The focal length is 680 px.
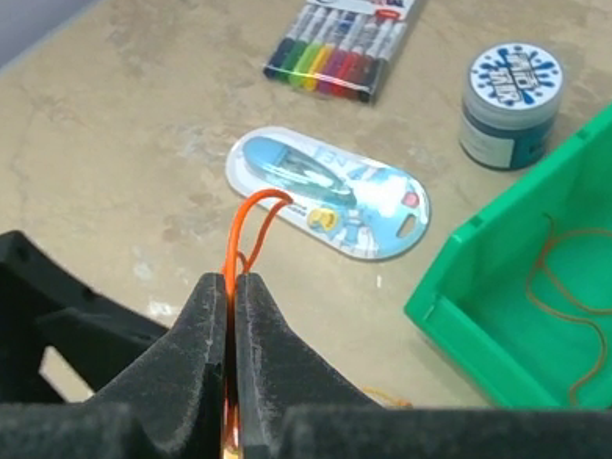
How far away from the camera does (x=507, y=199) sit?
1.359 feet

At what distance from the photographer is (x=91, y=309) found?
10.33 inches

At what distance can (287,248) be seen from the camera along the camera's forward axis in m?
0.509

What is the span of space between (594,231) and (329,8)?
29.2 cm

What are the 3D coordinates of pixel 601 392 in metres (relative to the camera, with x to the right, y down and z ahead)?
(0.149, 0.083, 0.362)

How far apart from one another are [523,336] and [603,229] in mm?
95

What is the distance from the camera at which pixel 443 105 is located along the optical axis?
55.3 centimetres

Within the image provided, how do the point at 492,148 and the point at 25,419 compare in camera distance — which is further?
the point at 492,148

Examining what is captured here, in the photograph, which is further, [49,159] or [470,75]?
[49,159]

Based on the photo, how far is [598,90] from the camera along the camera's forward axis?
0.539m

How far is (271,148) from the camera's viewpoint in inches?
20.89

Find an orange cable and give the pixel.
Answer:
[251,221]

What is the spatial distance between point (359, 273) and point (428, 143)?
0.122 metres

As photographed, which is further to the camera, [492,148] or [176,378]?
[492,148]

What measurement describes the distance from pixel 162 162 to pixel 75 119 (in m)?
0.105

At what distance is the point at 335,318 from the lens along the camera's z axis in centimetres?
47.9

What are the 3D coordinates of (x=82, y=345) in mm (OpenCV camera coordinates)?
(-90, 46, 265)

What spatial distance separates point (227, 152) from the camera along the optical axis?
56.0 centimetres
